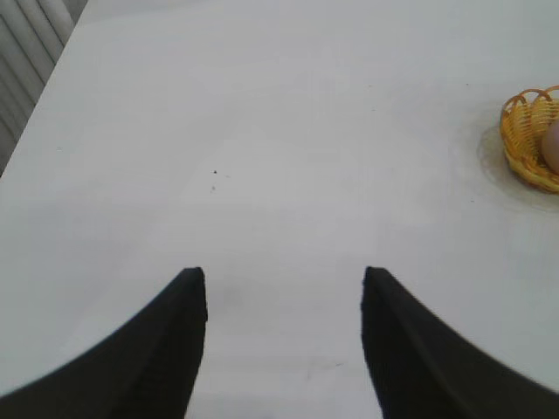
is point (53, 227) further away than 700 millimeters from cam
No.
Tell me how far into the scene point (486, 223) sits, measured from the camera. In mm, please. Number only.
402
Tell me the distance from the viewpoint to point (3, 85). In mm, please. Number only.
653
